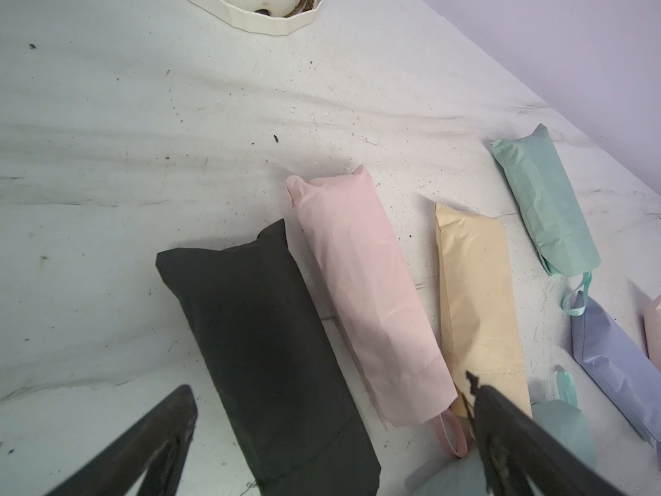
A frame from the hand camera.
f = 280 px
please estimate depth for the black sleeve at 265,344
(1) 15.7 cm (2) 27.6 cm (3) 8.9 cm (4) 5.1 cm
(1)
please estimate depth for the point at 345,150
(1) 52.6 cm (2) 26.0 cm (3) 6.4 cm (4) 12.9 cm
(2)
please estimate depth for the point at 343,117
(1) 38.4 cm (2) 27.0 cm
(2)
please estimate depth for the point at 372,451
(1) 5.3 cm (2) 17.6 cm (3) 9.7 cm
(2)
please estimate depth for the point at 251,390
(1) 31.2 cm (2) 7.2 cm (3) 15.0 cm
(3)
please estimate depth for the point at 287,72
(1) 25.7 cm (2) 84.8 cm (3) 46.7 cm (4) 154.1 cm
(1)
